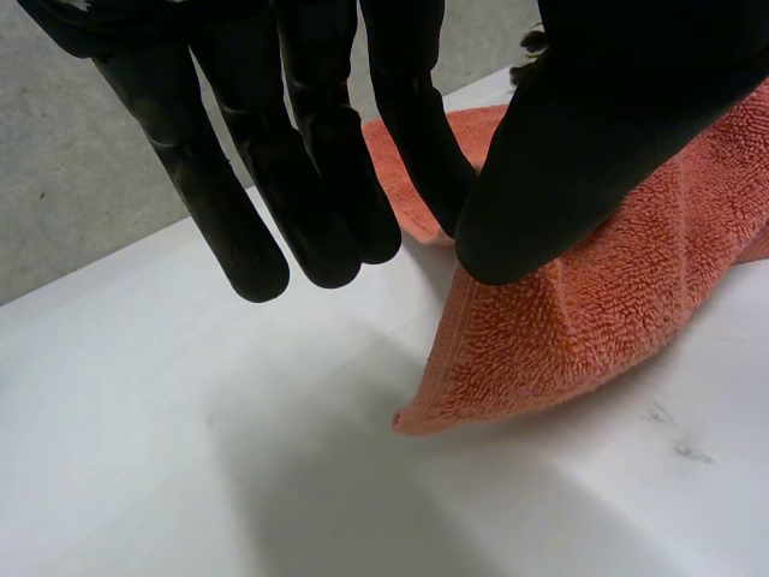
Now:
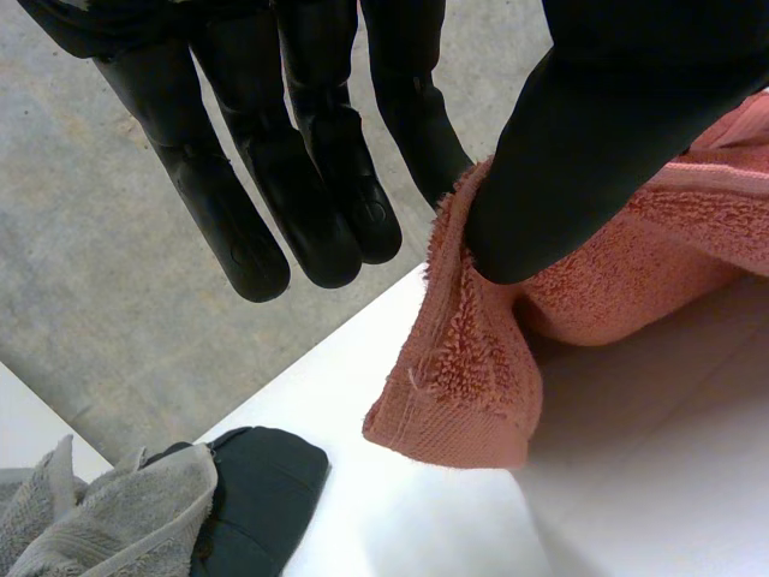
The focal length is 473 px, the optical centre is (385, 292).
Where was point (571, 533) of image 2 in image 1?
[165, 503]
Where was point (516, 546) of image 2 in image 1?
[102, 517]
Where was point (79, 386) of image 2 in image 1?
out of view
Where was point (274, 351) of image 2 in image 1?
[12, 271]
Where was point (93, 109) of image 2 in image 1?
out of view
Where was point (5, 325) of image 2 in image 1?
out of view
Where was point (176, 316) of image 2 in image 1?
out of view
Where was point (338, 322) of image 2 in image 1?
[107, 250]
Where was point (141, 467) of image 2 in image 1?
out of view
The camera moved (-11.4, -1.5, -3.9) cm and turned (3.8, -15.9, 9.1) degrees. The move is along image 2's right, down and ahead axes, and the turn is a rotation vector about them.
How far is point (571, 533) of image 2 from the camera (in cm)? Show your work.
Same point in image 1: (165, 503)
Lens distortion: small
With the camera's turn undone = (165, 503) rotated by (-3.8, 15.9, -9.1) degrees = (341, 545)
Disparity in x = 341 − 571 = -230 px
Pixels from centre = 341 − 385 = -44 px
Depth = (focal length × move right − pixels from centre × move ahead) / disparity = (473 × (-11.4) − (-44) × (-3.9)) / (-230) = (-5392.2 − 171.6) / (-230) = -5563.8 / (-230) = 24.2 cm
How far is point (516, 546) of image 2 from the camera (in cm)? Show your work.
Same point in image 1: (102, 517)
Lens distortion: small
With the camera's turn undone = (102, 517) rotated by (-3.8, 15.9, -9.1) degrees = (288, 560)
Disparity in x = 288 − 516 = -228 px
Pixels from centre = 288 − 385 = -97 px
Depth = (focal length × move right − pixels from centre × move ahead) / disparity = (473 × (-11.4) − (-97) × (-3.9)) / (-228) = (-5392.2 − 378.3) / (-228) = -5770.5 / (-228) = 25.3 cm
